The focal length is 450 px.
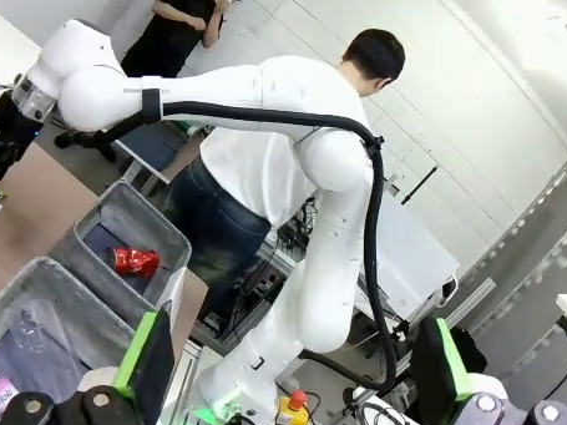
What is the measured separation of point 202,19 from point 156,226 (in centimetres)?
226.3

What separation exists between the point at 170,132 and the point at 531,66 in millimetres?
2961

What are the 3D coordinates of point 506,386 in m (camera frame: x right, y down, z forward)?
(1.609, 1.239, 2.805)

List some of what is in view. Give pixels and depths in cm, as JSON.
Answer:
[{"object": "red can", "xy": [132, 263], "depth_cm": 85.4}]

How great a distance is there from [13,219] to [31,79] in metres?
0.28

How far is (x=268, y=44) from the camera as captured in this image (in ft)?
11.04

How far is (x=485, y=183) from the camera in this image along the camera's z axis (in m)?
3.78

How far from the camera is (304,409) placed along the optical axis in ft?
3.41

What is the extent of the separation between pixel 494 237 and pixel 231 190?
11.298 feet

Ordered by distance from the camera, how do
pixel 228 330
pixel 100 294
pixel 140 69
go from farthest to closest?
pixel 140 69 → pixel 228 330 → pixel 100 294

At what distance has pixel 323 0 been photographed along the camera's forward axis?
127.92 inches

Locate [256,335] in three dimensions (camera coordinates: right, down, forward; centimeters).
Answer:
(-5.7, 26.4, 94.1)

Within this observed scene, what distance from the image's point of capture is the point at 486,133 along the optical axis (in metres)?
3.63

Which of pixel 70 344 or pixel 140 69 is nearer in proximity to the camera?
pixel 70 344

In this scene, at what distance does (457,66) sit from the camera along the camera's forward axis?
3.43m

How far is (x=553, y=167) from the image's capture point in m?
3.74

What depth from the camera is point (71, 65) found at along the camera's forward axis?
2.034 feet

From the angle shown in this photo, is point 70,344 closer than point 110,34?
Yes
